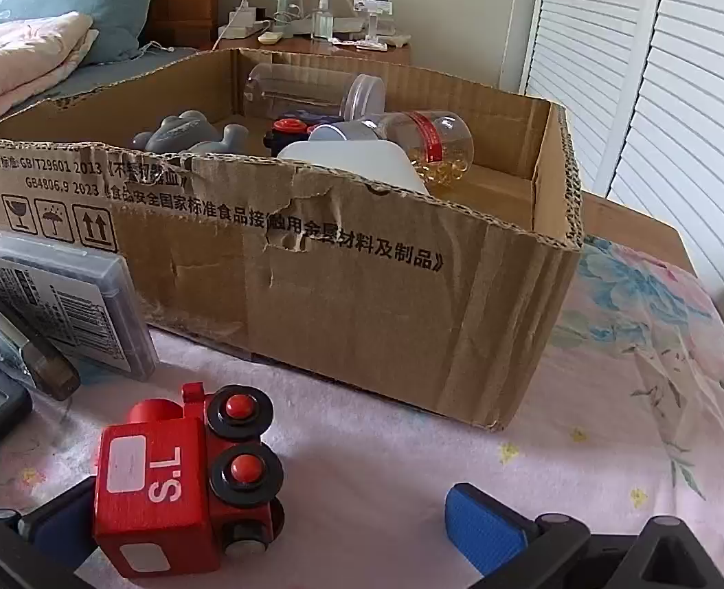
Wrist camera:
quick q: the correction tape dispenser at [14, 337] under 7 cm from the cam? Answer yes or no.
no
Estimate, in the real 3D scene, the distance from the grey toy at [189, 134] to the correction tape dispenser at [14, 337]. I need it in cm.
~13.0 cm
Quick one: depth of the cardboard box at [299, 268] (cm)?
~15.6 cm
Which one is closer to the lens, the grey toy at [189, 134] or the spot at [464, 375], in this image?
the spot at [464, 375]
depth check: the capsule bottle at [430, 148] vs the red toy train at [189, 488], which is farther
the capsule bottle
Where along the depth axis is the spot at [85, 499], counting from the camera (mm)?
~108 mm
